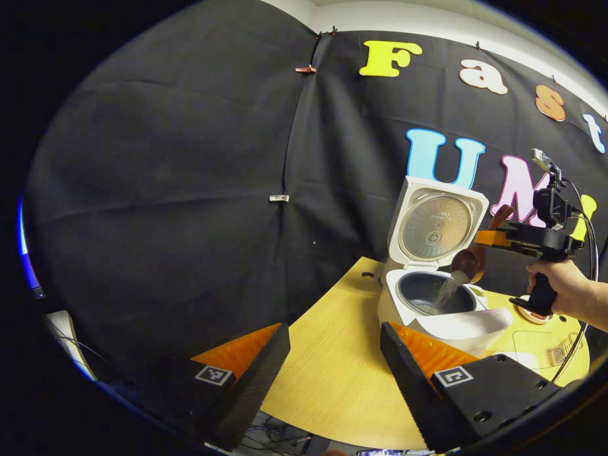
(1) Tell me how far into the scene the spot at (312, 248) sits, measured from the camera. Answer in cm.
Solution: 105 cm.
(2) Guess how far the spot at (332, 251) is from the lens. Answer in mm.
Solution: 1008 mm.
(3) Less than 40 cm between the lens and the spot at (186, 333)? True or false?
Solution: False.
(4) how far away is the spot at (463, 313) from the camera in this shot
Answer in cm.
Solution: 27 cm.
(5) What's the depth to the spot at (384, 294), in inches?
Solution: 18 in.
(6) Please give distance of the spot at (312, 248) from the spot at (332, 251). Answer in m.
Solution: 0.11 m.
